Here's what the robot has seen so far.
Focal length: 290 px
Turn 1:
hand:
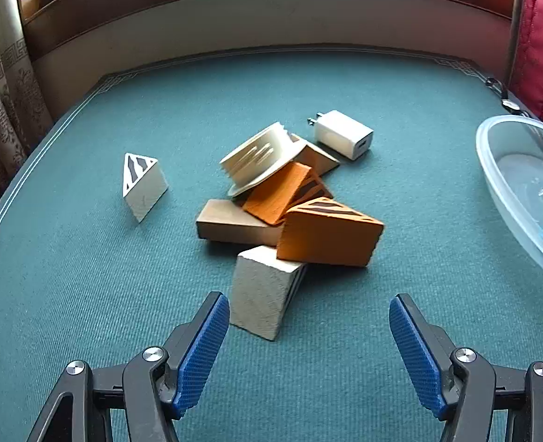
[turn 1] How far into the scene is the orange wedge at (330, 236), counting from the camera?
151 millimeters
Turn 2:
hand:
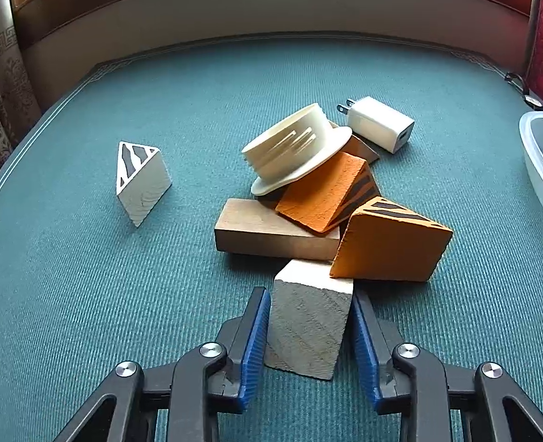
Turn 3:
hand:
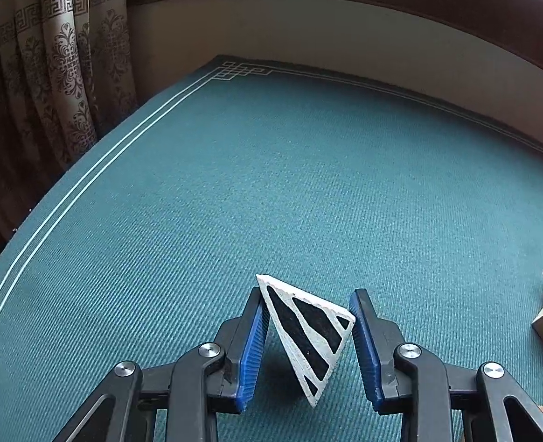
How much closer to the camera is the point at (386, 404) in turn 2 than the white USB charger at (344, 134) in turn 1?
158 millimeters
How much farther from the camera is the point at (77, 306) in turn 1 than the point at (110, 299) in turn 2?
31 millimeters
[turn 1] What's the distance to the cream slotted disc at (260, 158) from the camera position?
175 millimeters
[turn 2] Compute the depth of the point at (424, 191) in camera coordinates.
165 millimeters
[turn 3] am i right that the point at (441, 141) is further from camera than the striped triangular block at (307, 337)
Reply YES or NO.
YES
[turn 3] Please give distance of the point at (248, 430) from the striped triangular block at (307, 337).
58 millimeters
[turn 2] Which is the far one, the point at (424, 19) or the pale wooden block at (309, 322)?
the point at (424, 19)
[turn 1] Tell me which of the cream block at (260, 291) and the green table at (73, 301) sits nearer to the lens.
the cream block
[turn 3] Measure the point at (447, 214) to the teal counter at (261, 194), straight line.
146 millimeters
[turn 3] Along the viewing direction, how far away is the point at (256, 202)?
200 millimeters
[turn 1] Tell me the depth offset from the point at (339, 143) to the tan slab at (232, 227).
-51 millimeters
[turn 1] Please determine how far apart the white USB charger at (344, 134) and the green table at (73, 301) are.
247 millimeters
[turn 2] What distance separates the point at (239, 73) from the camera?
299 millimeters
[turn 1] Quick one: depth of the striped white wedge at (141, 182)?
200 millimeters
